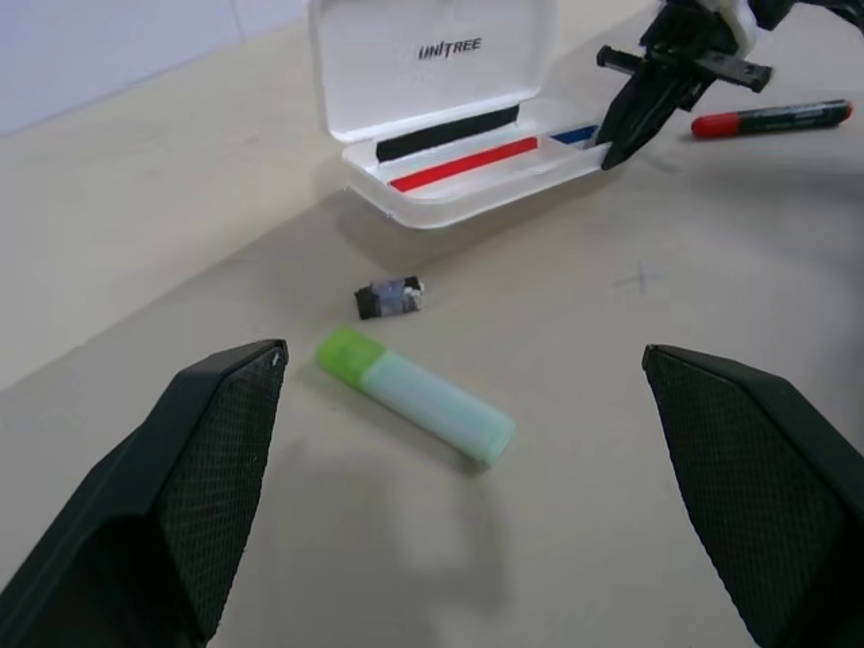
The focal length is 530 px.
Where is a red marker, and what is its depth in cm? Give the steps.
Pixel: (768, 120)
Endpoints: (691, 130), (850, 112)
Size in the image = √((850 − 691)² + (130 − 112)²) = 160 px
Real size ≈ 12.1 cm
Depth = focal length × real size / size in the image = 530 × 12.1 / 160 = 40.1 cm
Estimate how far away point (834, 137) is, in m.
0.390
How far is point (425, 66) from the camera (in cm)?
31.9
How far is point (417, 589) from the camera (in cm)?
18.4
